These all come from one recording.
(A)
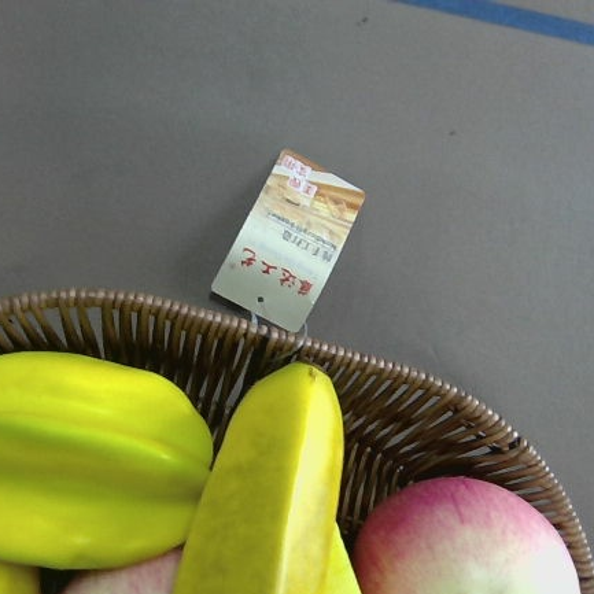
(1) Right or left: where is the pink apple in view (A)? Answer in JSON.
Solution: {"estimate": "right"}
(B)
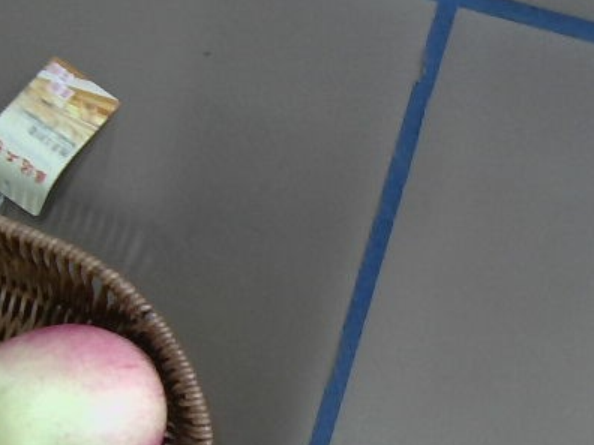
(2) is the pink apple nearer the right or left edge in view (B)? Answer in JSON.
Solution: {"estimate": "left"}
